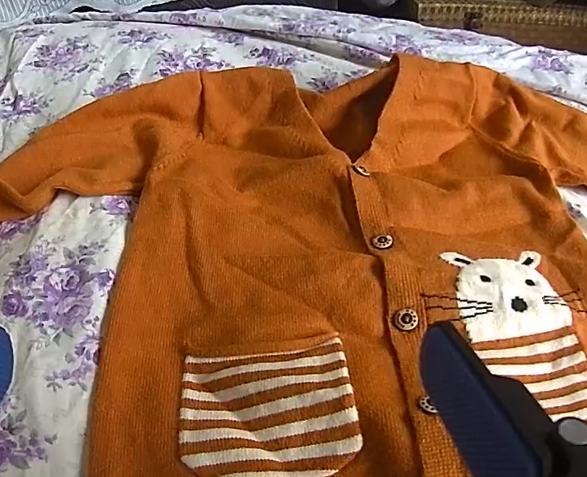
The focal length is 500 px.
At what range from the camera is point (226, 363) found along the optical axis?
0.772 feet

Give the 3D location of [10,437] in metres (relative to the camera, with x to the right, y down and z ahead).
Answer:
(-0.126, 0.096, 0.189)

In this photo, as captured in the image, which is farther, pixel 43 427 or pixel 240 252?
pixel 240 252

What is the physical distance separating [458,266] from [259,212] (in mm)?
132

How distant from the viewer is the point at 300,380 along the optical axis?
0.23 meters

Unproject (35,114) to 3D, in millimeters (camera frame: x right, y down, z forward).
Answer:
(-236, -112, 401)

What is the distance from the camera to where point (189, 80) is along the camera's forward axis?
15.12 inches

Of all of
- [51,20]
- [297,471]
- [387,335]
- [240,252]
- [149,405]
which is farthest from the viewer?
[51,20]

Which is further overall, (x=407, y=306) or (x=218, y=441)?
(x=407, y=306)

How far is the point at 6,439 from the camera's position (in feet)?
0.61

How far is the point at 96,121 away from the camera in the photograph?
366 millimetres

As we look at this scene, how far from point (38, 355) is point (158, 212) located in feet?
0.40

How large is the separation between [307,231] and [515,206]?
0.15 m

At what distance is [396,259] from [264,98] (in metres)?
0.19

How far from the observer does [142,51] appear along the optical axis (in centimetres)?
46.8

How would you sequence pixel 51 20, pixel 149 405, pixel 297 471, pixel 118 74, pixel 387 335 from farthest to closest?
pixel 51 20 → pixel 118 74 → pixel 387 335 → pixel 149 405 → pixel 297 471

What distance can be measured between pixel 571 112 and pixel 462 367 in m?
0.40

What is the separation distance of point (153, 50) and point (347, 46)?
200 mm

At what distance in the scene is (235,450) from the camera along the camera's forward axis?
7.83 inches

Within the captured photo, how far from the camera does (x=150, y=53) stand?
1.531ft

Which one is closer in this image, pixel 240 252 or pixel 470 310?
pixel 470 310

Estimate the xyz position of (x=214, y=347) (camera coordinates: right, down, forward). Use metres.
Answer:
(-0.039, 0.055, 0.243)

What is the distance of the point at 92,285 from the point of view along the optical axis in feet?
0.84
